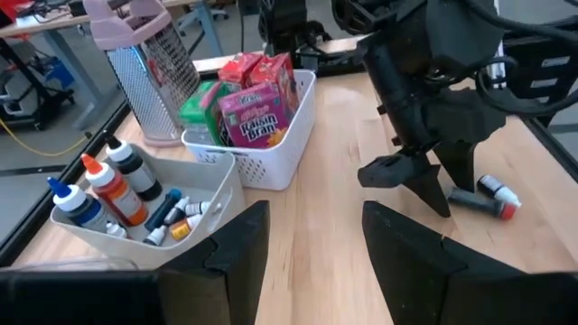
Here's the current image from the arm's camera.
To centre the pink grater by extending the frame, which side should I extend, left or right?

Left.

Which side of the pink grater do I put my fingers on to slide it farther from the gripper, right or left, in the camera view?

Right.

Which has less clearance from the photo's bottom edge, the orange-capped bottle @ (111, 188) or the pink grater?

The orange-capped bottle.

If this image were a map with north pointing up, which of the orange-capped bottle @ (111, 188) or the pink grater would lie further north?

The pink grater.

